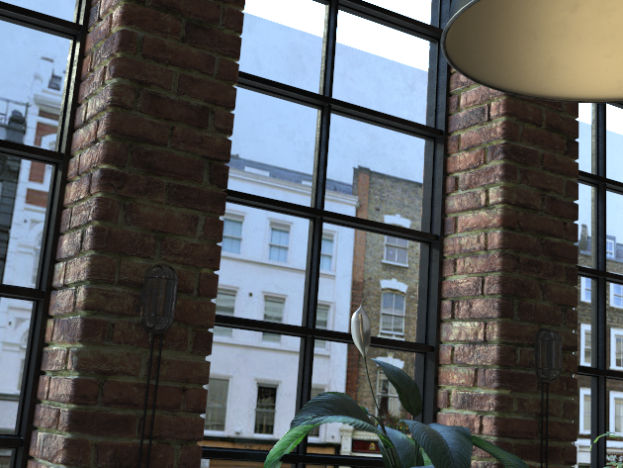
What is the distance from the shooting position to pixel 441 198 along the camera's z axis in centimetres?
277

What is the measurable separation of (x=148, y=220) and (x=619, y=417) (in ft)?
6.61

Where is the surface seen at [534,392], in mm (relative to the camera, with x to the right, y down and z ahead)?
(626, 445, 2543)

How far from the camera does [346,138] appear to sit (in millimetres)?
2646

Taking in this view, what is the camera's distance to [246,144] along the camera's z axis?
2443 millimetres

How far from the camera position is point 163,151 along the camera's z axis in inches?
77.6

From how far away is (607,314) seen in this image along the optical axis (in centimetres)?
321

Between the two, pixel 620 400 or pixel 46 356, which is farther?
pixel 620 400

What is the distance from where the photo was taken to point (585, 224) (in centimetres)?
321

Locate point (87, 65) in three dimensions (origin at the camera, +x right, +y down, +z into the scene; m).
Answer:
(-0.55, -0.42, 2.11)

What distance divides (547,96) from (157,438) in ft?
3.48

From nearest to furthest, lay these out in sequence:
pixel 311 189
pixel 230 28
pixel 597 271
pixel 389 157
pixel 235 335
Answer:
pixel 230 28
pixel 235 335
pixel 311 189
pixel 389 157
pixel 597 271

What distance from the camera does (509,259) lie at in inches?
101

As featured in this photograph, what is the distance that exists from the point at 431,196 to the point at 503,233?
323 millimetres

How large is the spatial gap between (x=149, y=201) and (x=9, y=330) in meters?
0.46

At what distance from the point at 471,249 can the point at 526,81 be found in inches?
44.2

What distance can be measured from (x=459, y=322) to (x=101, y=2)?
138cm

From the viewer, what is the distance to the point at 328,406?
2.09 m

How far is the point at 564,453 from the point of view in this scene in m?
2.58

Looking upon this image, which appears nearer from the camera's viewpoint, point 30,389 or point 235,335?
point 30,389

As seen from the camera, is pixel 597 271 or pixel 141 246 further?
pixel 597 271

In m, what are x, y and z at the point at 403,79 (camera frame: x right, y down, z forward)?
(0.29, -0.49, 2.80)

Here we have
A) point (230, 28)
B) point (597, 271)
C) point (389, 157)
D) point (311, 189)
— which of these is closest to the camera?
point (230, 28)
